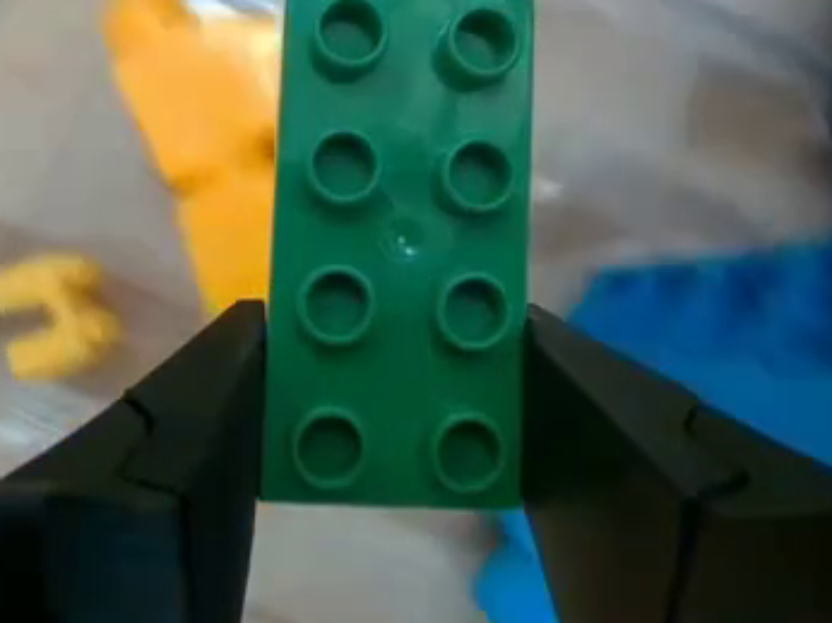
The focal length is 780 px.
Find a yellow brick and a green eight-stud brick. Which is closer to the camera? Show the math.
Yellow brick: pixel (198, 126), depth ~ 21.1 cm
Green eight-stud brick: pixel (402, 241), depth ~ 9.6 cm
Depths: 9.6 < 21.1
Closer to the camera: green eight-stud brick
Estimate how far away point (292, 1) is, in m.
0.10
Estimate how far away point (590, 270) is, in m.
0.25
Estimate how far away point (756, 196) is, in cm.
25.7
